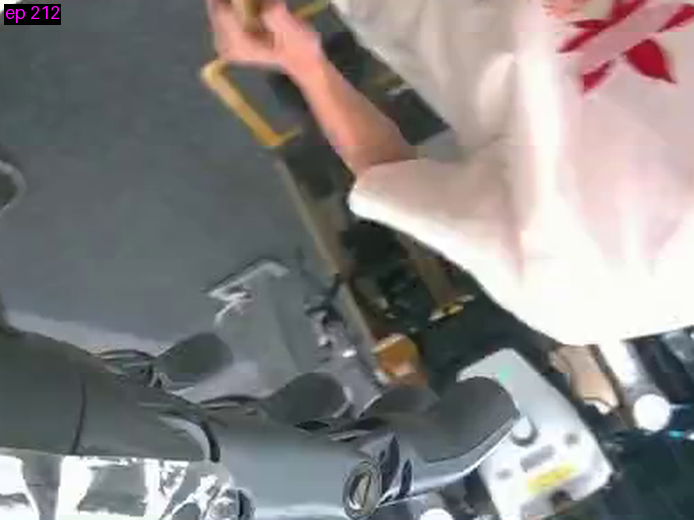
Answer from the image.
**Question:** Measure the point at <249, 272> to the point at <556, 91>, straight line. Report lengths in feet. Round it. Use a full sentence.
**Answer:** The point at <556, 91> lies at a distance from the point at <249, 272> of about 9 ft.

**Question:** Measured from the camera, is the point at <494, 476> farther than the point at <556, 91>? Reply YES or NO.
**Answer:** YES

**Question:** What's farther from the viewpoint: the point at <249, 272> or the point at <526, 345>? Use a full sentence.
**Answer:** For the point at <249, 272> versus the point at <526, 345>, the deeper object is the point at <249, 272>.

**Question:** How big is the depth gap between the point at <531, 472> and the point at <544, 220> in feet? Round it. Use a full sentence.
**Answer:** Behind the point at <544, 220>, at a greater camera distance, sits the point at <531, 472>, by 3 ft.

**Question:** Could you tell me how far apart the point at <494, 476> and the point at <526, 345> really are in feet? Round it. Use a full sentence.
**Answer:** A straight line from the point at <494, 476> to the point at <526, 345> would be 1 ft long.

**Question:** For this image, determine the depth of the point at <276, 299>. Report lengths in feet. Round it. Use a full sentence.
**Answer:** The distance from the camera to the point at <276, 299> is 12 ft.

